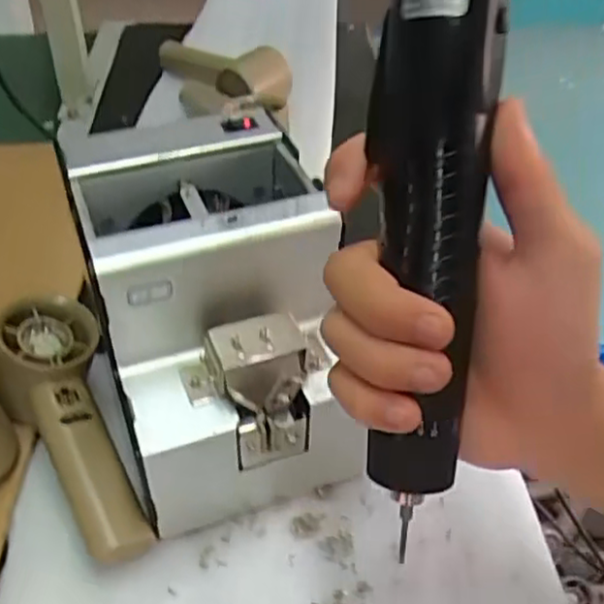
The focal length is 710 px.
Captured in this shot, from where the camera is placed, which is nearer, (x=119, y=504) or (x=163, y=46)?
(x=119, y=504)

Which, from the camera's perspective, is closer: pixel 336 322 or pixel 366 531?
pixel 336 322

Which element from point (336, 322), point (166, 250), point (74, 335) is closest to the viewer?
point (336, 322)

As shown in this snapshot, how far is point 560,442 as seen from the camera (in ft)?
0.88

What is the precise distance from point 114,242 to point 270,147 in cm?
12.0

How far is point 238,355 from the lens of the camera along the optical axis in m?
0.34

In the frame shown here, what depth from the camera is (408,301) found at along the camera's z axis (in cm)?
23.8

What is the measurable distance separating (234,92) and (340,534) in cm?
45.0

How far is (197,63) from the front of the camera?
28.34 inches

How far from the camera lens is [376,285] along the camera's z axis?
24.6 centimetres

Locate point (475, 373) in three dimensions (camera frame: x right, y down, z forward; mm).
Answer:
(62, 26, 256)

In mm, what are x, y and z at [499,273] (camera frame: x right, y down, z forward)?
(69, -10, 250)

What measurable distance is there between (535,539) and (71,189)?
300 millimetres

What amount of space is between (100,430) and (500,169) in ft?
0.83

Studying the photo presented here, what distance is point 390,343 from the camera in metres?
0.24

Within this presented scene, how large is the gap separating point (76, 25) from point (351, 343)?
55.9cm

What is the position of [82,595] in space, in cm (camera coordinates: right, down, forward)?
(-10.7, 14.3, 34.3)

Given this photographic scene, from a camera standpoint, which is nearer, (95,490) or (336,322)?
(336,322)

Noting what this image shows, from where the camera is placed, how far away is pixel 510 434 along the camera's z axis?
0.877 feet

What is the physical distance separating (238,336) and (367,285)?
113 millimetres

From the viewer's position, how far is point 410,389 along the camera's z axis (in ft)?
0.80

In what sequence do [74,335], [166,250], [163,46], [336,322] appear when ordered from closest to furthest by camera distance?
[336,322], [166,250], [74,335], [163,46]

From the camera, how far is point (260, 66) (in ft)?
2.27
